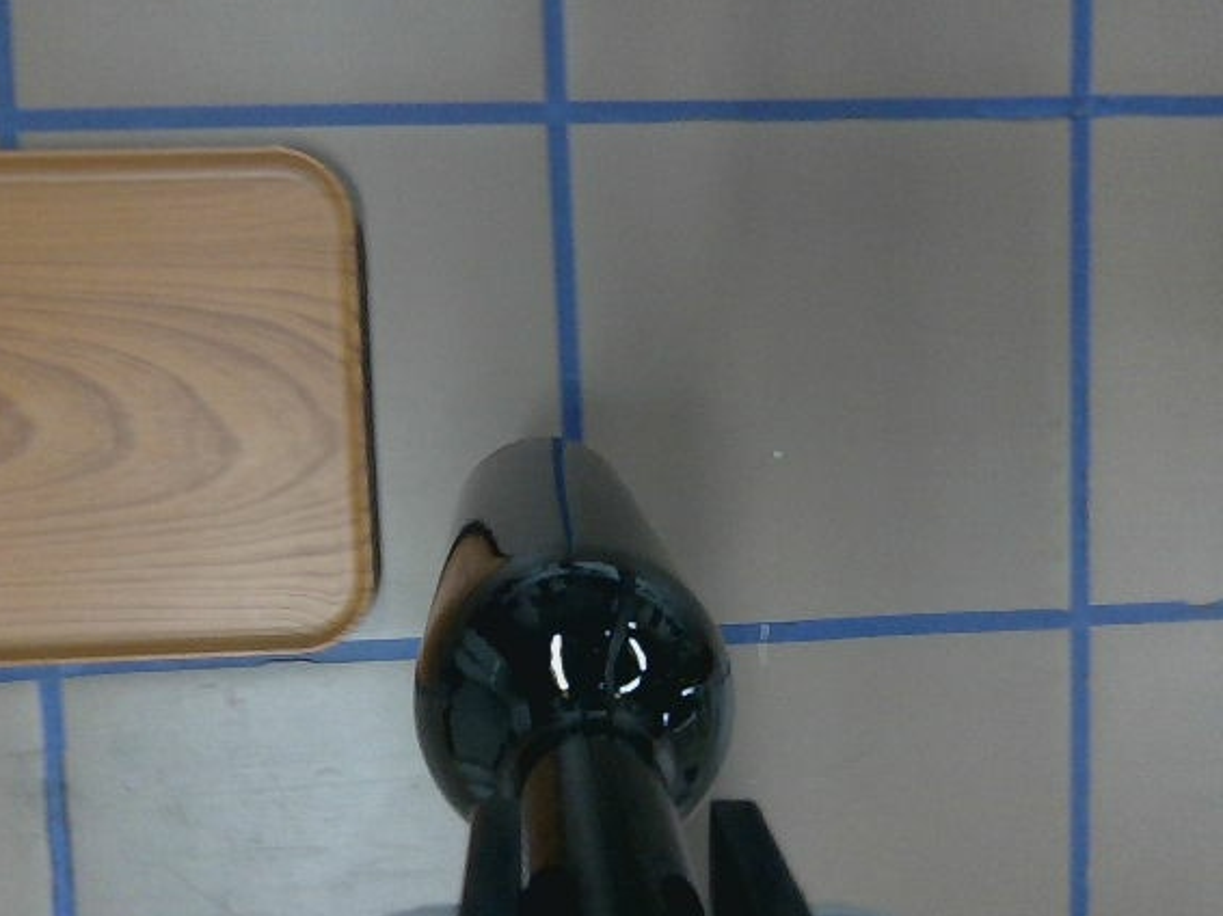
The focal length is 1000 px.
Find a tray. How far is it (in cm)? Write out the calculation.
Location: (106, 387)
Edge pixels: (94, 155), (109, 658)
Size in the image = sqrt((109 - 94)^2 + (658 - 155)^2) = 503 px
Physical size ≈ 22.4 cm
Distance = focal length * physical size / size in the image = 1000 * 22.4 / 503 = 44.5 cm
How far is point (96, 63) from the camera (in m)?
0.44
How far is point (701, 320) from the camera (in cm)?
46.2
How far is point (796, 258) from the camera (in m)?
0.46
